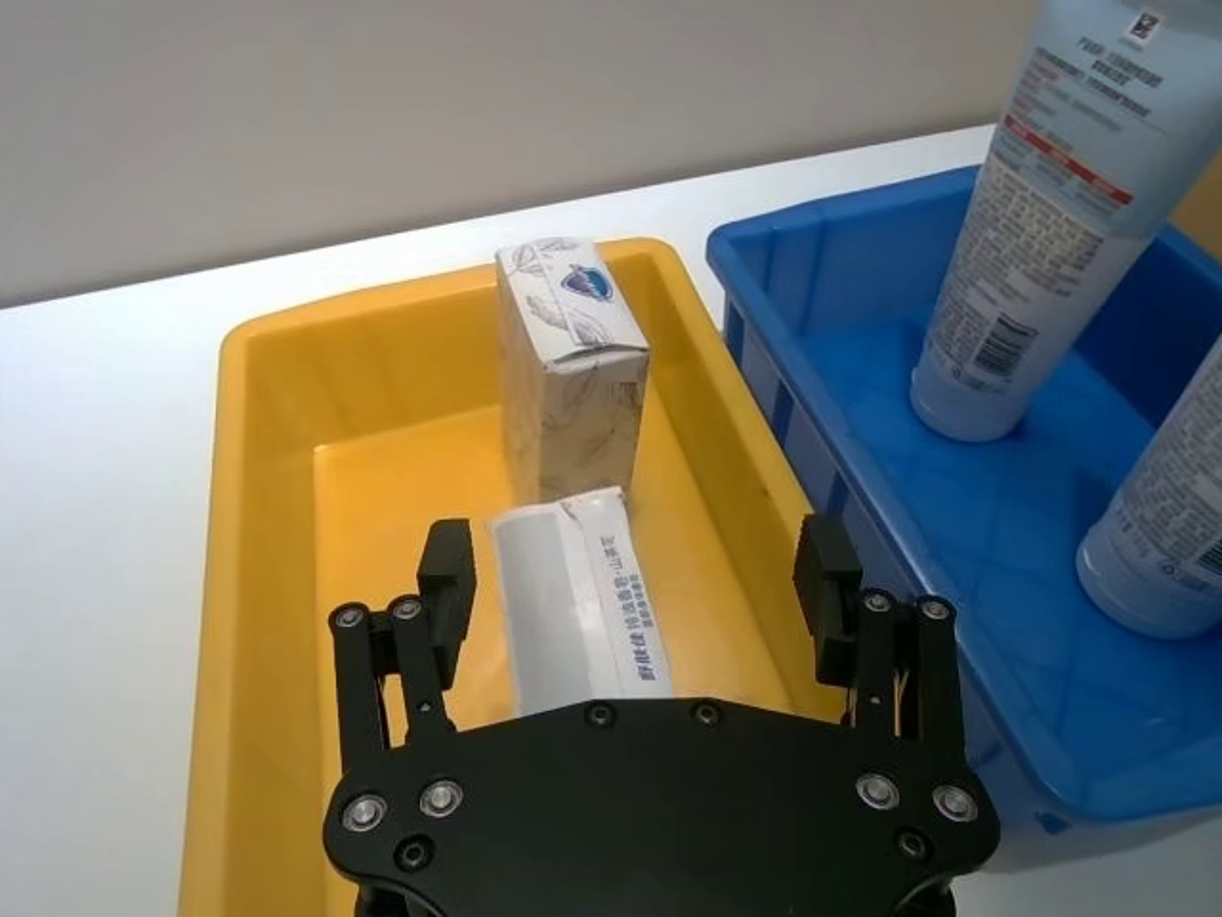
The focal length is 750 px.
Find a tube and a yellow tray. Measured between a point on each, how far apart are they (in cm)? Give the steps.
Tube: at (1110, 128), depth ≈ 21.4 cm
Yellow tray: at (358, 411), depth ≈ 33.0 cm
Gap across the image ≈ 26.6 cm
Depth gap = 33.0 - 21.4 = 11.6 cm
Total distance = sqrt(gap across the image^2 + depth gap^2) = sqrt(26.6^2 + 11.6^2) = 29.0 cm
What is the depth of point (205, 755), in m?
0.196
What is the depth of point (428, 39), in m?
0.344
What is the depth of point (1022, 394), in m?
0.294
